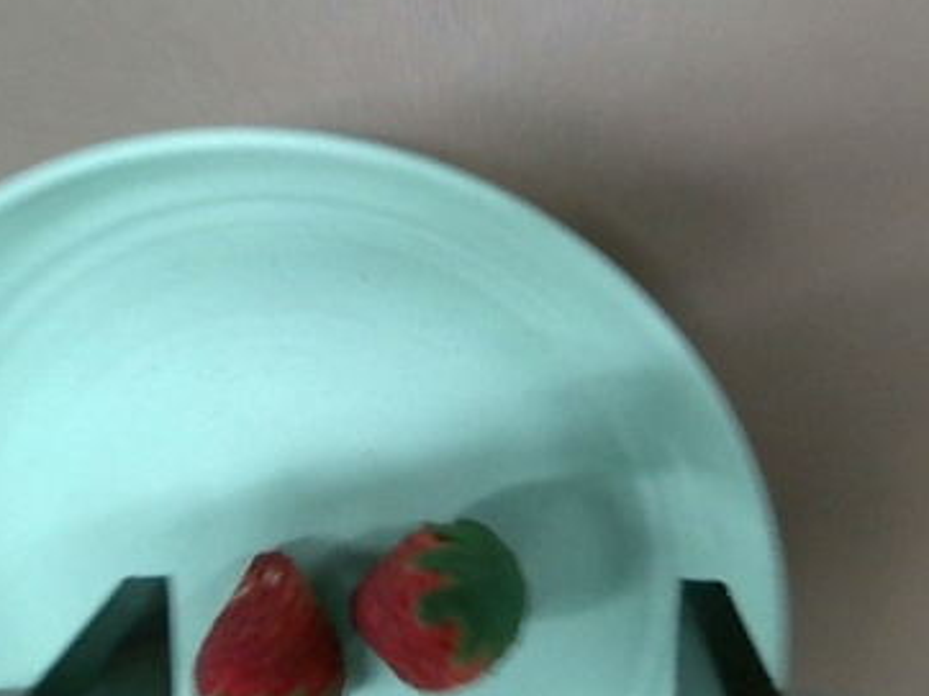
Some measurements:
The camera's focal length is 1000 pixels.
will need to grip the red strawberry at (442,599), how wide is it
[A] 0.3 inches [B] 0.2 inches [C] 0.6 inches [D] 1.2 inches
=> D
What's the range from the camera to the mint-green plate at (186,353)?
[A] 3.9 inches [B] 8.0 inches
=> B
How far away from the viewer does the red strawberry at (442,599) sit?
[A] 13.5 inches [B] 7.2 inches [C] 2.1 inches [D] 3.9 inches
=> B
